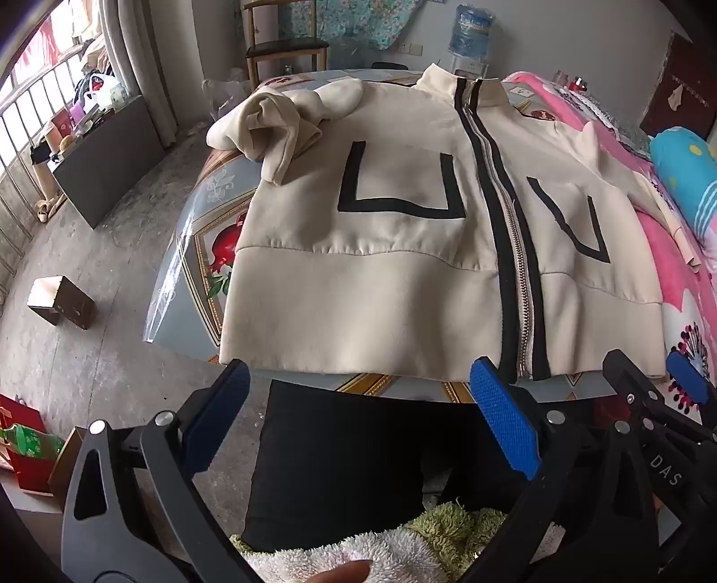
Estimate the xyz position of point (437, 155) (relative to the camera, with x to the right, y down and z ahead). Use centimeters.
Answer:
(9.2, -15.6, 29.5)

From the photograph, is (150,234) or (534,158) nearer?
(534,158)

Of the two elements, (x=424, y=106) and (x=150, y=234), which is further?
(x=150, y=234)

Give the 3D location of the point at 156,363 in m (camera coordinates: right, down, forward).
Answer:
(-0.583, 0.222, 0.604)

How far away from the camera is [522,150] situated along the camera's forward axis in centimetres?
31.6

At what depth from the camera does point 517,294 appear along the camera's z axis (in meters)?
0.196

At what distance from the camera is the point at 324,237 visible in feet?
0.709

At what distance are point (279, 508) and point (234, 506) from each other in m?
0.522

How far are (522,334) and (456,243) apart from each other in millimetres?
92

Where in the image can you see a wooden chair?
(287,45)

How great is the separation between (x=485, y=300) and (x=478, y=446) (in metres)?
0.177

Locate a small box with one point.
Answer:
(61, 300)

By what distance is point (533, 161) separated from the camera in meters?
0.300

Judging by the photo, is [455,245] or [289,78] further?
[289,78]

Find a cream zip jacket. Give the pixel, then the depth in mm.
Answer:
[381,250], 210 mm

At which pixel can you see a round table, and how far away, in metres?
(196,250), 0.220 metres

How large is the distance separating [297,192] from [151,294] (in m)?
0.780

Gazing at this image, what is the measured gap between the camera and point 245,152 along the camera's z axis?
25.1cm

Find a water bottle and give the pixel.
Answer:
(471, 32)

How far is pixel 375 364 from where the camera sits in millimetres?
170

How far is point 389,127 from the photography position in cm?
32.4

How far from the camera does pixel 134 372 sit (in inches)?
22.82
